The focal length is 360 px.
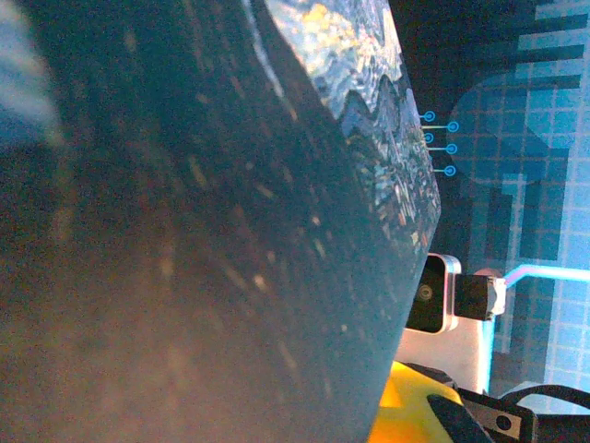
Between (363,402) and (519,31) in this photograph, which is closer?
(363,402)

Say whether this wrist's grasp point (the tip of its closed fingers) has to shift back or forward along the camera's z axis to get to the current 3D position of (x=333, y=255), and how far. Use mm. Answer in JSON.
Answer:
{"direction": "back", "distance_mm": 30}

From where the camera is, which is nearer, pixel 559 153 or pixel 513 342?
pixel 559 153

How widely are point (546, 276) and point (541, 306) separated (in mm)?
50

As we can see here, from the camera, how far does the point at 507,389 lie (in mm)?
597

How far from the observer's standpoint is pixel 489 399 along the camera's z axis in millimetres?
167

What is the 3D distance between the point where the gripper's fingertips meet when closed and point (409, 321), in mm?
121

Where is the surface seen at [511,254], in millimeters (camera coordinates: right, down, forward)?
(354, 54, 582)

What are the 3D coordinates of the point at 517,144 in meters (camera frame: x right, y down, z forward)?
(0.355, -0.122, 0.567)

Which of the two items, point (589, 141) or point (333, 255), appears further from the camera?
point (589, 141)

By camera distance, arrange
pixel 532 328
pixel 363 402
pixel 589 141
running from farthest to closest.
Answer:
pixel 532 328 → pixel 589 141 → pixel 363 402

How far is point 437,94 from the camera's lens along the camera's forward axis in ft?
1.990

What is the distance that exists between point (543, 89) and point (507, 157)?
0.368 ft

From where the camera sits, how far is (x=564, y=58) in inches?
21.07

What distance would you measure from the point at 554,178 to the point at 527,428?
52.5cm

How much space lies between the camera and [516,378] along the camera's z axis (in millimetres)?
591

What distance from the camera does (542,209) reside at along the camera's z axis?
22.06 inches

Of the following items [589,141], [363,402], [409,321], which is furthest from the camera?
[589,141]

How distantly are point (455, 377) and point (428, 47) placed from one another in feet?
1.904

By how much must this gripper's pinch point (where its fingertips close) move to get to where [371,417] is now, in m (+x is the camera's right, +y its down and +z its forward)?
(0.011, -0.003, -0.037)

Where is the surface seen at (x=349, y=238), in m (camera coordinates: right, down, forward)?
(0.011, 0.003, 0.069)

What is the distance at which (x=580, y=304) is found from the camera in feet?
1.803

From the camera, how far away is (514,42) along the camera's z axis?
55.8 cm

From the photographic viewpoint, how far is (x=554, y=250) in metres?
0.558

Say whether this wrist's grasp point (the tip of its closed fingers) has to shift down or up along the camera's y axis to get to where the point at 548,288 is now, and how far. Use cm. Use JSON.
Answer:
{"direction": "down", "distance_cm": 7.3}

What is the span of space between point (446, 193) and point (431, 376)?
1.663 feet

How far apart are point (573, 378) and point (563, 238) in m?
0.223
